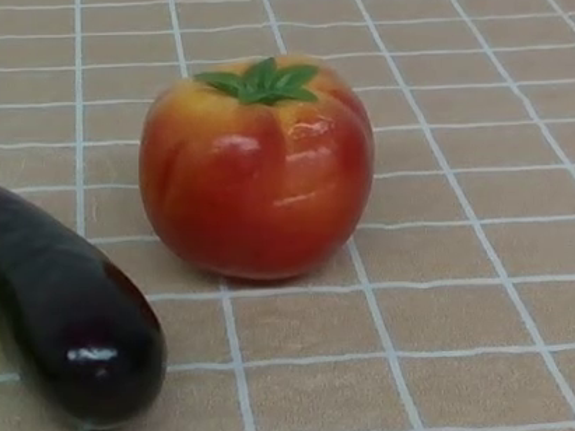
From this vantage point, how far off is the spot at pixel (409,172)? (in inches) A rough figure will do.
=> approx. 20 inches
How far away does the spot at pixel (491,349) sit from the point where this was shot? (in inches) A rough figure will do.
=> approx. 16 inches
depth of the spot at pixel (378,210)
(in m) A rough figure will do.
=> approx. 0.48 metres
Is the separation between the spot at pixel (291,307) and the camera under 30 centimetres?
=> nope
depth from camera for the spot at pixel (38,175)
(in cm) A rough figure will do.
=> approx. 49 centimetres
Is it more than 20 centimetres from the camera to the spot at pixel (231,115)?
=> yep
